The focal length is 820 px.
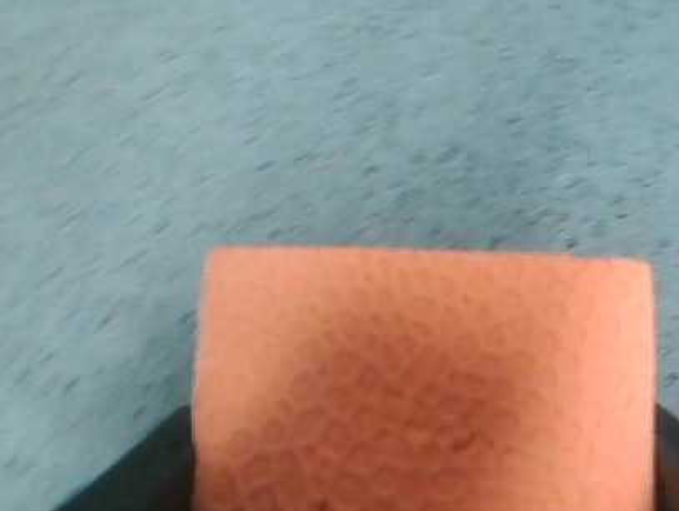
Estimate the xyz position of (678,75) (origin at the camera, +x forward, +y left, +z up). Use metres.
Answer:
(0.231, -0.098, 0.052)

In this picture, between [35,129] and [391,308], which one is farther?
[35,129]

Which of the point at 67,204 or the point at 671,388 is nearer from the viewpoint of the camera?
the point at 671,388

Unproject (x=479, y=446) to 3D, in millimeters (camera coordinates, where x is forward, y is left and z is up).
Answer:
(96, -17, -23)

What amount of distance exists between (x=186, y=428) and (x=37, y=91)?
0.594 ft

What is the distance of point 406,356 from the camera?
101 millimetres

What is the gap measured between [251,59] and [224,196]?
4.5 centimetres

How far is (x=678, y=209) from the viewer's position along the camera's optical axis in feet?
0.712

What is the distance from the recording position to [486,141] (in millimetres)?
232

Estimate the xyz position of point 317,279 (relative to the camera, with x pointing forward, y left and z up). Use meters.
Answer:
(0.106, 0.003, -0.003)

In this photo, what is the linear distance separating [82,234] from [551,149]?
0.440 ft

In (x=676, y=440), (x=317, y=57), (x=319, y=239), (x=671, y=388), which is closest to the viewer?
(x=676, y=440)

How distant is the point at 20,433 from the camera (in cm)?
22.1

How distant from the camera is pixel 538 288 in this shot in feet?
0.335

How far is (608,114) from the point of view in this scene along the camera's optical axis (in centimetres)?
23.0

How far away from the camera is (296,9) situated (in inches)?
10.07

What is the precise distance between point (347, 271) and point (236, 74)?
0.158 meters

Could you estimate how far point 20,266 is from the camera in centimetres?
23.8

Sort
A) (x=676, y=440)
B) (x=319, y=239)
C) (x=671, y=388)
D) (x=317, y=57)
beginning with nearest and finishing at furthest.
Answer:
1. (x=676, y=440)
2. (x=671, y=388)
3. (x=319, y=239)
4. (x=317, y=57)

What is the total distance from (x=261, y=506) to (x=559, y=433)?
0.036 metres

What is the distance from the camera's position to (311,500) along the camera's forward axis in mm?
97

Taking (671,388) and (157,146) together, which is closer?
(671,388)

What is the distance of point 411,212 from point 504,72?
5.2 centimetres
